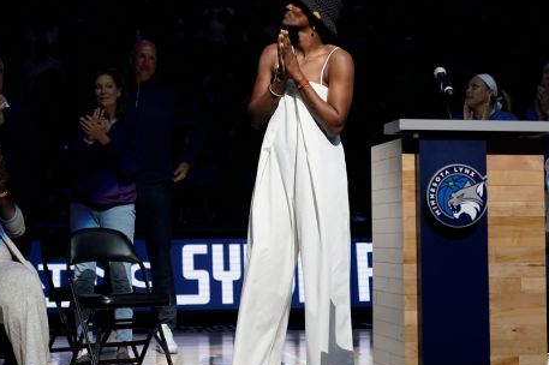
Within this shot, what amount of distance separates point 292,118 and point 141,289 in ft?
27.5

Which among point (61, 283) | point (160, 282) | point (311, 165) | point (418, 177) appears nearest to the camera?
point (418, 177)

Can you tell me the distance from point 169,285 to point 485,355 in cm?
750

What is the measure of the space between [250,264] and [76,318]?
168 inches

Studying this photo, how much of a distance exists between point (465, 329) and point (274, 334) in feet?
8.33

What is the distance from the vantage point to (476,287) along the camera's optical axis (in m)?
8.52

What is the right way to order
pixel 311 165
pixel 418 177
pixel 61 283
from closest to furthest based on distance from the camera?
pixel 418 177 < pixel 311 165 < pixel 61 283

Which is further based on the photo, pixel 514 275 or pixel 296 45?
pixel 296 45

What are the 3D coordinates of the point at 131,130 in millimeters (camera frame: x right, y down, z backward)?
(-1002, -366, -15085)

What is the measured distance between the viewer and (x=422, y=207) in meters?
8.43

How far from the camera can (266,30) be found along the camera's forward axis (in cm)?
2142

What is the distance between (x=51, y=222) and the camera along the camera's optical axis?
19108mm

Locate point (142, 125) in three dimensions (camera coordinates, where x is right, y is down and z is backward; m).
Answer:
(-0.98, -0.42, -15.99)

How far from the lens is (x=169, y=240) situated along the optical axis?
16.0 m

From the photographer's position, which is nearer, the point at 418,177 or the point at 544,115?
the point at 418,177

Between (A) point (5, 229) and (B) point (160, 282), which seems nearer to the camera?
(A) point (5, 229)

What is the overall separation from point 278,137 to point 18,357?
1.91 m

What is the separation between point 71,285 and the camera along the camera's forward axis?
43.5ft

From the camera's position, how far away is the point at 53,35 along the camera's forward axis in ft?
71.5

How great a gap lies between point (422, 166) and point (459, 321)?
64 cm

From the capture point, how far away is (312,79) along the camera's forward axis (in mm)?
10974

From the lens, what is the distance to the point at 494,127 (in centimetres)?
849

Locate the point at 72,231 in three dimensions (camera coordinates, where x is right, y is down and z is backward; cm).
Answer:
(-139, 33, -1482)
